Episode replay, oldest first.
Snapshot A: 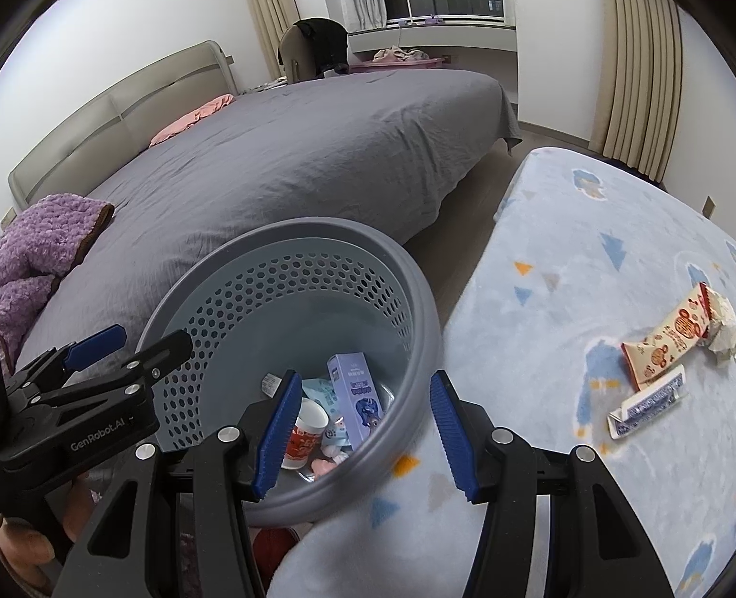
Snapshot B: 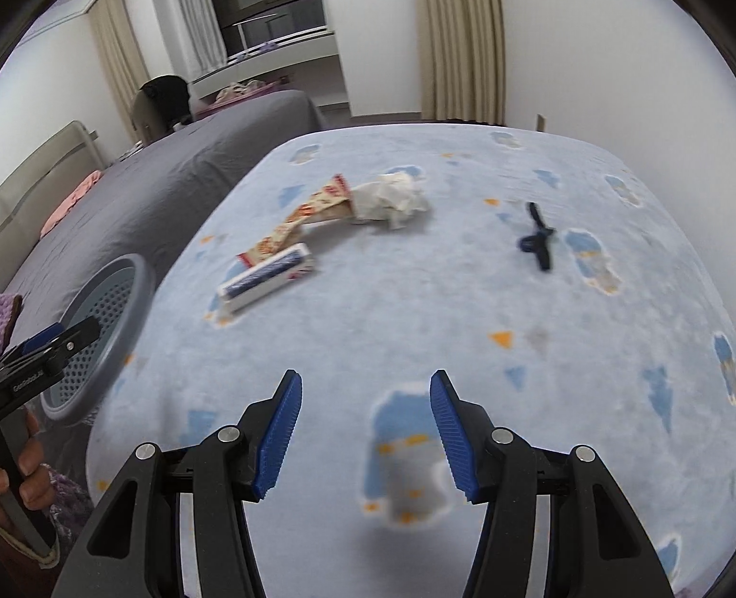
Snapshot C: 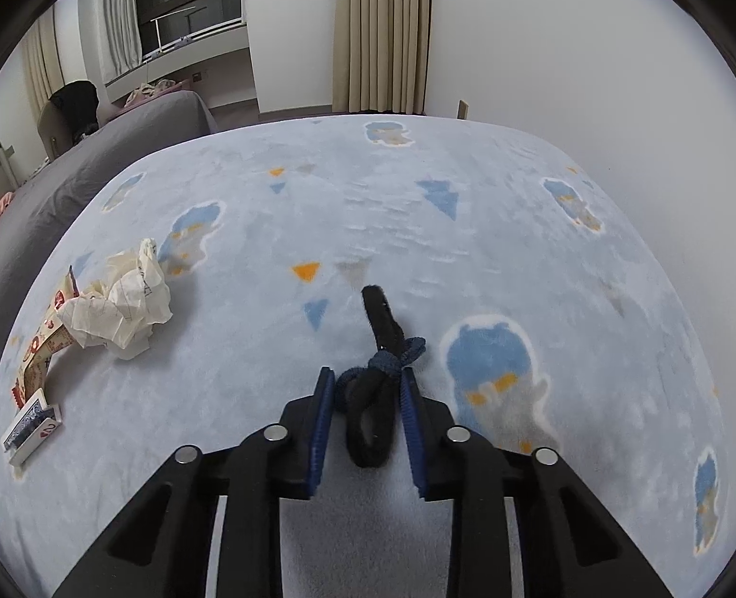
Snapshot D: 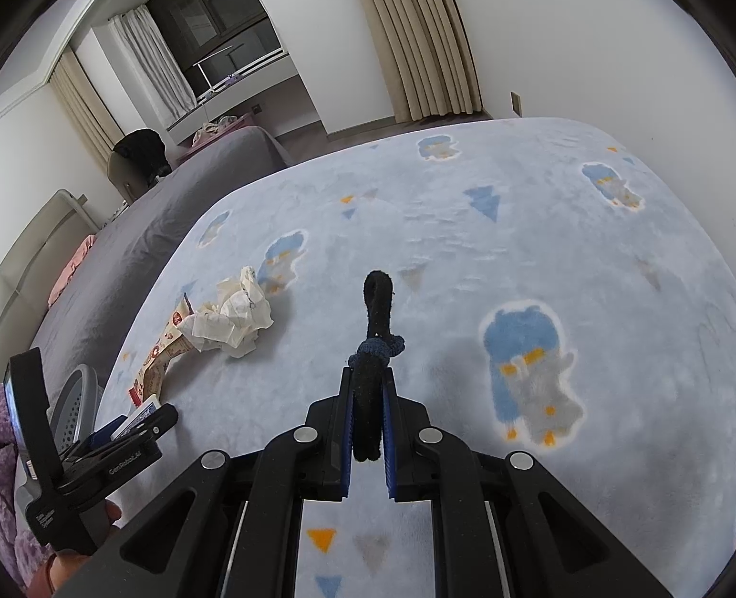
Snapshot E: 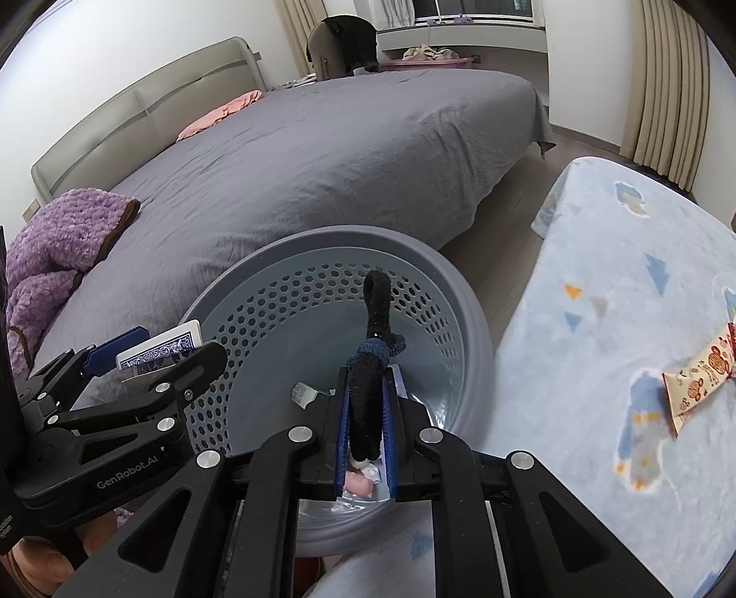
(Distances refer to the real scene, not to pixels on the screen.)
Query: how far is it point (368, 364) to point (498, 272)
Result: Just about 82.5cm.
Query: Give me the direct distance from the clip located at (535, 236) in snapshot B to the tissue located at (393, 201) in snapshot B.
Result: Roughly 13.4cm.
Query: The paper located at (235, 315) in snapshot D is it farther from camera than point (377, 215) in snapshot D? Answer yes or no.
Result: No.
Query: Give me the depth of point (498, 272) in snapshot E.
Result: 82.8cm, roughly.
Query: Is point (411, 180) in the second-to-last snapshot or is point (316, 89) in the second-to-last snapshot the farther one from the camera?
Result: Point (316, 89) in the second-to-last snapshot is the farther one.
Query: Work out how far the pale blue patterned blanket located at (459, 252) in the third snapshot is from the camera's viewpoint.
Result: I'd say 17.6cm.
